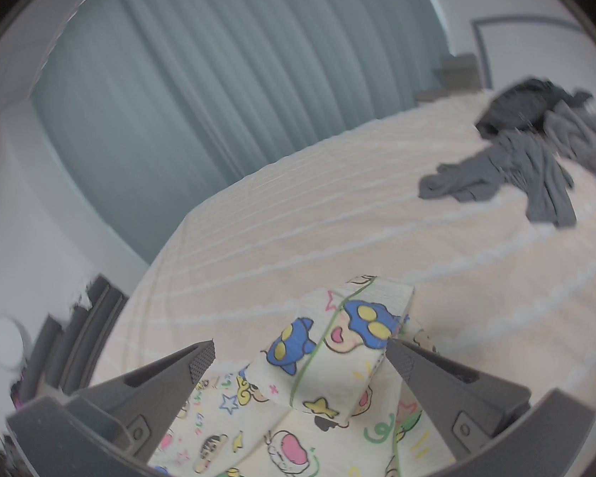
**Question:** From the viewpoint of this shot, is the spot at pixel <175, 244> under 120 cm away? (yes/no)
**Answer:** Yes

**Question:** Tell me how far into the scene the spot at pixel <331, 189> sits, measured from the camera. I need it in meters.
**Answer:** Close to 0.403 m.

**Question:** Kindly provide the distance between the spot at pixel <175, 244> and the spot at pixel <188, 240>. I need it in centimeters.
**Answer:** It's about 13.6 cm.

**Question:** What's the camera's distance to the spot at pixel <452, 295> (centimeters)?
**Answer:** Somewhere near 13.5 cm.

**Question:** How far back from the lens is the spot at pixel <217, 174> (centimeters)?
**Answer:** It's 126.7 cm away.

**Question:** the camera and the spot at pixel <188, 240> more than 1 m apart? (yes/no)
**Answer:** No

